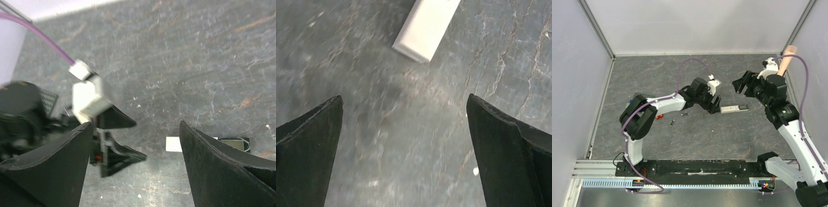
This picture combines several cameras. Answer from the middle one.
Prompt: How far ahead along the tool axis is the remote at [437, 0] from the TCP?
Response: 8.4 cm

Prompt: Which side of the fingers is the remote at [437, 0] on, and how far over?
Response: right 2.5 cm

